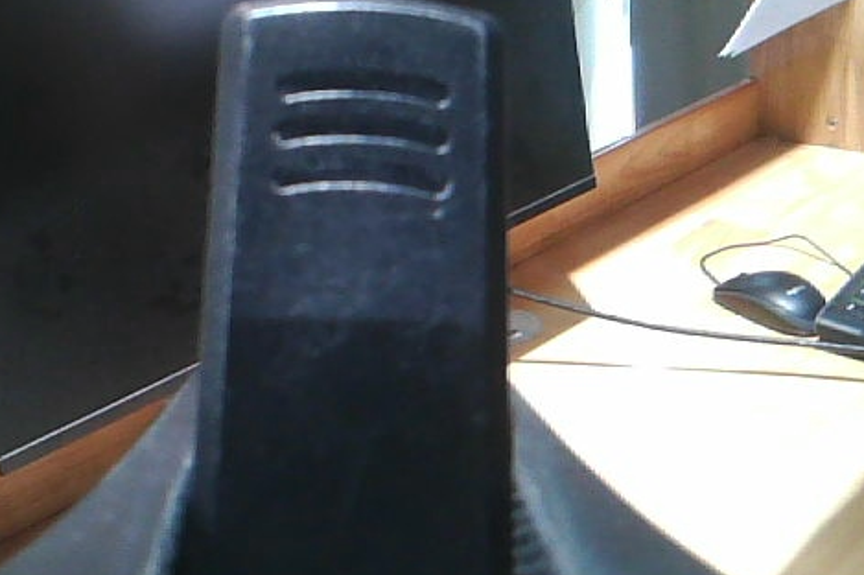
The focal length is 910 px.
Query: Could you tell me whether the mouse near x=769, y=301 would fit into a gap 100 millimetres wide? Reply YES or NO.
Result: YES
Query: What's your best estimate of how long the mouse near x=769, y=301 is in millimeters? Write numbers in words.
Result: Ninety-one millimetres
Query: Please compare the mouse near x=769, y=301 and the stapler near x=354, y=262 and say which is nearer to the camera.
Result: The stapler
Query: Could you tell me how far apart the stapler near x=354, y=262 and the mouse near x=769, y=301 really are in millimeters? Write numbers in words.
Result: Seven hundred ninety-eight millimetres
